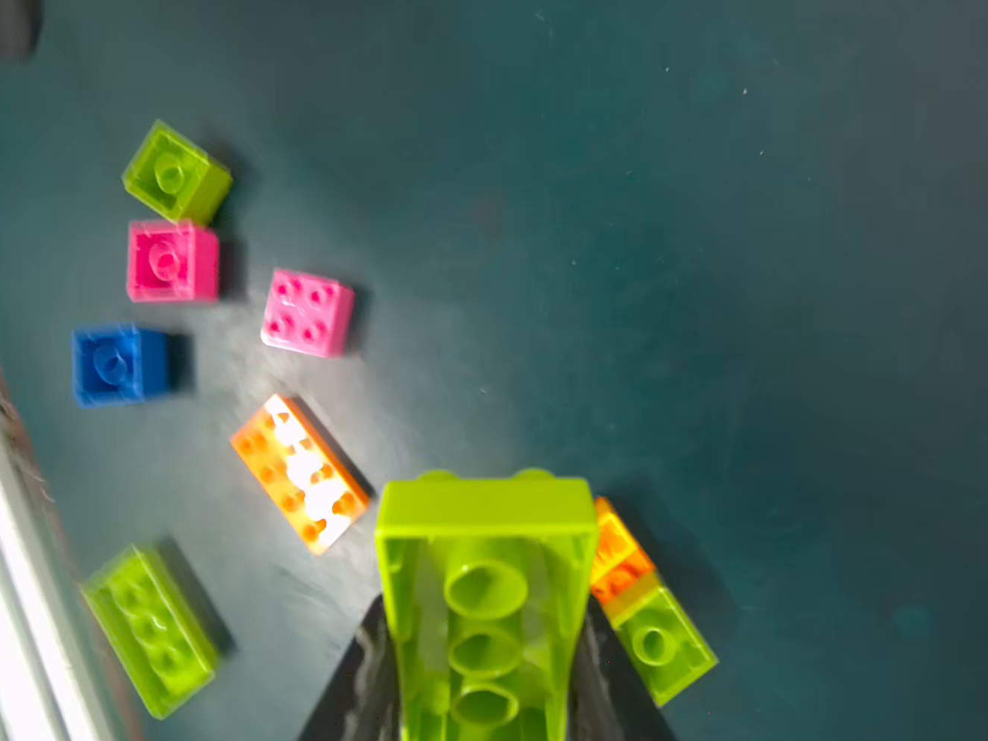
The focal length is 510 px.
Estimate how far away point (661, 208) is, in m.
0.24
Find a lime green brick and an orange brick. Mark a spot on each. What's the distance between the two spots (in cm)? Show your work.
Lime green brick: at (168, 655), depth ≈ 23.4 cm
Orange brick: at (282, 449), depth ≈ 23.9 cm
Offset across the image ≈ 10.3 cm
Depth offset = 23.9 − 23.4 = 0.5 cm
Distance = √(offset across the image² + depth offset²) = √(10.3² + 0.5²) = 10.3 cm
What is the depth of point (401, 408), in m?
0.25
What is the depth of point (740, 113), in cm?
24.4
